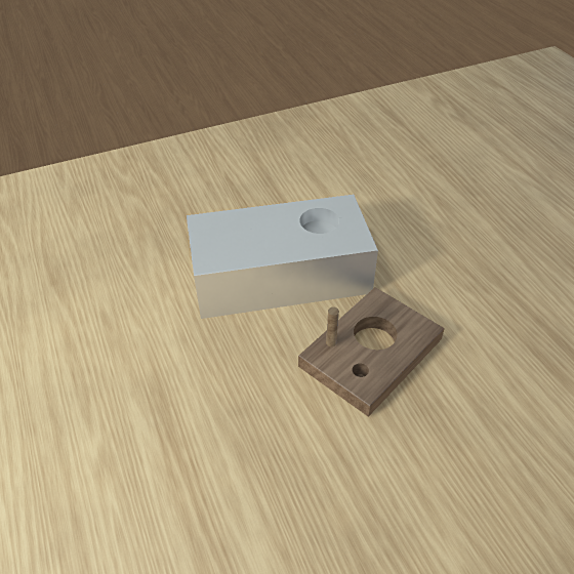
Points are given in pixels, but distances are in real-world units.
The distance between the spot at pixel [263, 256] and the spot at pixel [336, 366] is 3.7 inches.
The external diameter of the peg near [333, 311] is 0.3 inches.
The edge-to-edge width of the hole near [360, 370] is 0.4 inches.
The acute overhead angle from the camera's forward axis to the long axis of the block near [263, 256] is 80 degrees.
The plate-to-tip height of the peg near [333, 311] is 1.3 inches.
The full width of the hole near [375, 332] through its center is 1.2 inches.
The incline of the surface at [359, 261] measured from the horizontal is 90 degrees.
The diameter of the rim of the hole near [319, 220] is 1.2 inches.
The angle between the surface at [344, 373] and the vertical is 90 degrees.
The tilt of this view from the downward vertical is 44 degrees.
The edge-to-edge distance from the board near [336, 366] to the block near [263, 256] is 0.2 inches.
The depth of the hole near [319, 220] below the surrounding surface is 0.5 inches.
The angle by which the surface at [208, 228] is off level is 0 degrees.
